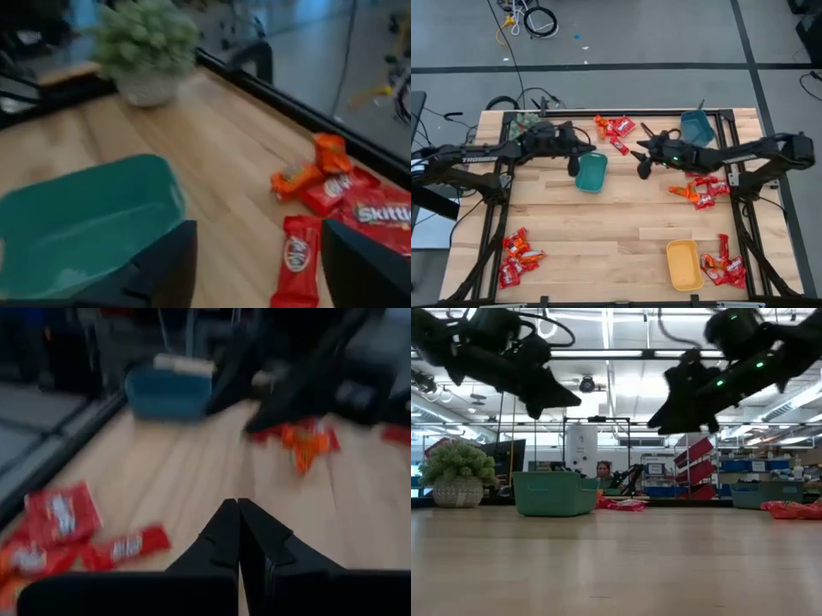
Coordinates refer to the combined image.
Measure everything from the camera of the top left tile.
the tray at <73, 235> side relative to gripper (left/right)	left
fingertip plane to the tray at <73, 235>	7 inches
